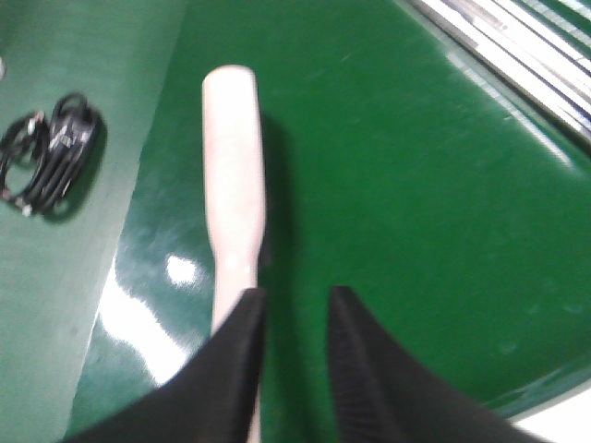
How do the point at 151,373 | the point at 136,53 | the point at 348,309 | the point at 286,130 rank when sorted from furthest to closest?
the point at 136,53, the point at 286,130, the point at 151,373, the point at 348,309

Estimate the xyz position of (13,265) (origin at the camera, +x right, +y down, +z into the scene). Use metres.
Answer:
(-0.204, 0.042, 0.332)

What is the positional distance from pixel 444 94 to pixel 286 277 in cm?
21.3

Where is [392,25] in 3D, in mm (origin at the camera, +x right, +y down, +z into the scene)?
(92, -173, 437)

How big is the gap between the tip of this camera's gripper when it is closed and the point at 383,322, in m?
0.205

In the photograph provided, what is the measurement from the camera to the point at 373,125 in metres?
0.385

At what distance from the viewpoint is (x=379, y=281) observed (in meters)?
0.324

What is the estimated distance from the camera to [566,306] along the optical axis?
0.316 m

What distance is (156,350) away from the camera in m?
0.305

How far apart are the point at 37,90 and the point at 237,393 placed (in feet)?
1.374

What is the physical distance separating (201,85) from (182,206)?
0.120 m

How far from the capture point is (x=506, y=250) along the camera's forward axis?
0.333m

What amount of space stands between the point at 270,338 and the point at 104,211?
16.0 centimetres

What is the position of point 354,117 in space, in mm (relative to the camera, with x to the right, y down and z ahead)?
(49, -76, 388)

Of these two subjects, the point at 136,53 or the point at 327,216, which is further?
the point at 136,53

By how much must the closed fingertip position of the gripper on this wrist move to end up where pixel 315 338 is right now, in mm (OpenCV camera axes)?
(13, 58, 186)

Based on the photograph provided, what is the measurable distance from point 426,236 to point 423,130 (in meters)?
0.097

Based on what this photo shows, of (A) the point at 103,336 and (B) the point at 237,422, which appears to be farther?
(A) the point at 103,336

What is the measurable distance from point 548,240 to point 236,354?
0.320 meters

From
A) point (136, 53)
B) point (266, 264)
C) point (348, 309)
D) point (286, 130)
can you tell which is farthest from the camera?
point (136, 53)

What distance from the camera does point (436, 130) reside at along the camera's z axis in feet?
1.252

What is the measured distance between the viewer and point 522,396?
0.952 feet

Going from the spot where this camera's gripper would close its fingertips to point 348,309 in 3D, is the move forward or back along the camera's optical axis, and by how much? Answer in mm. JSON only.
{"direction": "back", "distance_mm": 19}

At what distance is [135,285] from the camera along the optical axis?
324mm

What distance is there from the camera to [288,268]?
0.329m

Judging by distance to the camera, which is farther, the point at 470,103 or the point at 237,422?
the point at 470,103

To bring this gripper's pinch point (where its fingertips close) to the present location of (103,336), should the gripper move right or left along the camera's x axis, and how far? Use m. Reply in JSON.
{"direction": "left", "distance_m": 0.129}
